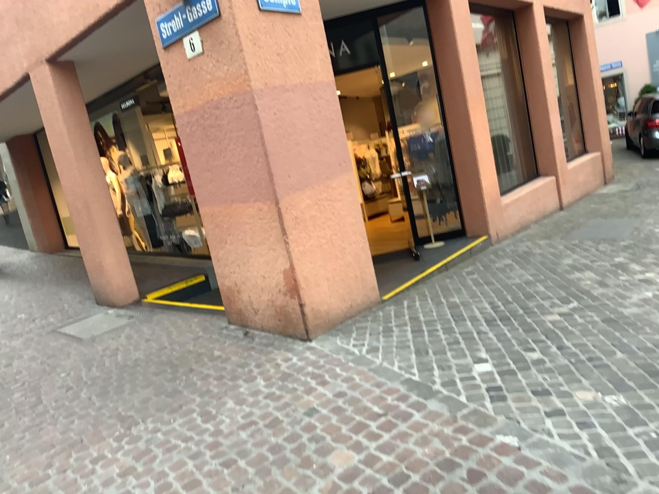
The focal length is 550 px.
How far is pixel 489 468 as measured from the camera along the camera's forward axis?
2217 mm

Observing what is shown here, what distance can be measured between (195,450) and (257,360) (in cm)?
108

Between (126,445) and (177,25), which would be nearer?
(126,445)

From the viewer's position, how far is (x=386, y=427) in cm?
267

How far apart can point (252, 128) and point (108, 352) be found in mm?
2237

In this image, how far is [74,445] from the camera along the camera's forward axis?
3.13 m

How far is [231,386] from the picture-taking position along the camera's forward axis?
351 centimetres

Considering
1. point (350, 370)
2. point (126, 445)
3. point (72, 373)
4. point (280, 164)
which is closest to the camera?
point (126, 445)

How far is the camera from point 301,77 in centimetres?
417

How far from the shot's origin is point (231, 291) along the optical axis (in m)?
4.52

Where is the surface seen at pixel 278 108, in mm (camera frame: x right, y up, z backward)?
(-326, 997, -3957)

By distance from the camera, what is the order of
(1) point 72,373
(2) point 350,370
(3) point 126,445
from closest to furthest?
(3) point 126,445, (2) point 350,370, (1) point 72,373

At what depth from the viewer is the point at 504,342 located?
347cm

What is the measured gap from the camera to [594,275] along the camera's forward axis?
15.5 feet

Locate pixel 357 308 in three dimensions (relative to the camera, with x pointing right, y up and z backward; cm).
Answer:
(28, -50, -450)

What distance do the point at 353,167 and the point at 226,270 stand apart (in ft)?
4.44

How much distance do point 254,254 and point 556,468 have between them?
8.56 feet

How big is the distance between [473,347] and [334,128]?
6.68ft

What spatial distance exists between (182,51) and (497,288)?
3170 mm

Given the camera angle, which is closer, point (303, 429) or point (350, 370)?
point (303, 429)

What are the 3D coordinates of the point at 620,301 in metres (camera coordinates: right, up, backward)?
(2.14, -0.39, -3.99)

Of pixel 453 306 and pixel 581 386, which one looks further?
pixel 453 306

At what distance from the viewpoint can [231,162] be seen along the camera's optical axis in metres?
4.07
